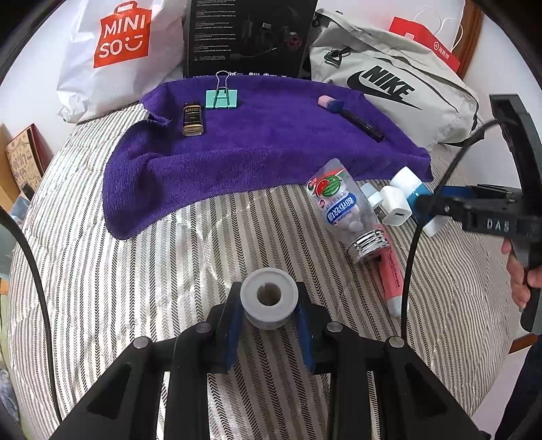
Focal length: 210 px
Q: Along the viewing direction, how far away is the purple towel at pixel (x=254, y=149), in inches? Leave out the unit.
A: 5.7
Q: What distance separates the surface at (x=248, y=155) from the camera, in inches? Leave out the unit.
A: 5.7
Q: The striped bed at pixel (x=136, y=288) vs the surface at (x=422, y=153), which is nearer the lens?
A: striped bed at pixel (x=136, y=288)
